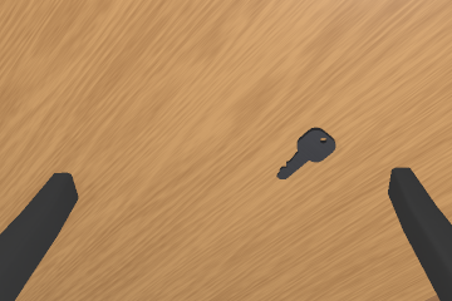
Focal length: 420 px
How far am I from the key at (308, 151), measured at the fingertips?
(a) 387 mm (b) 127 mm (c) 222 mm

b

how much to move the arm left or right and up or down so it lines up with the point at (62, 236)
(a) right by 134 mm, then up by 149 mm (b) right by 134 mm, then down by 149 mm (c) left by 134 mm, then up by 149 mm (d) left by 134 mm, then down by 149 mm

d

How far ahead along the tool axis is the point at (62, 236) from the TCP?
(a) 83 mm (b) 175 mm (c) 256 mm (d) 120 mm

d

